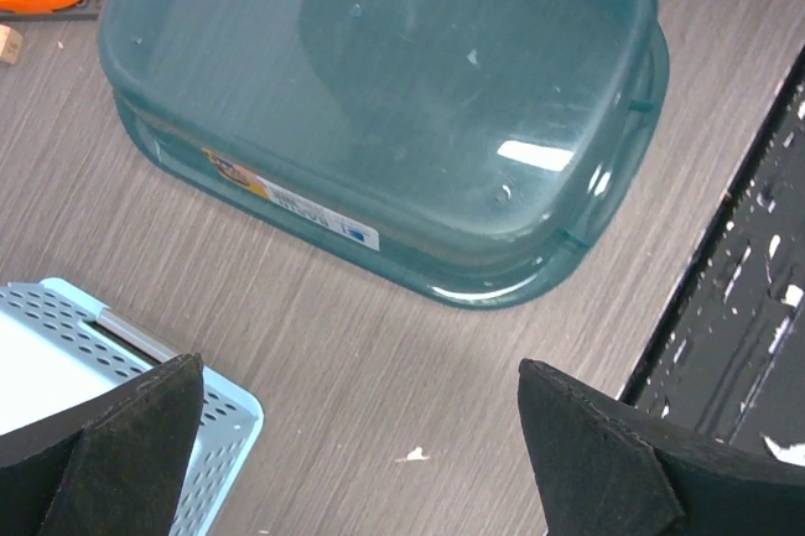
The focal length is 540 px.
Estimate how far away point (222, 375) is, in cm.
38.6
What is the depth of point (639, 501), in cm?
8.2
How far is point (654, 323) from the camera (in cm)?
34.9
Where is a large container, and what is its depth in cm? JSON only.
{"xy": [424, 130], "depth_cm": 29.0}
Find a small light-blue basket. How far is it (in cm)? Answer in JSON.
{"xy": [45, 303], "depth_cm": 37.1}
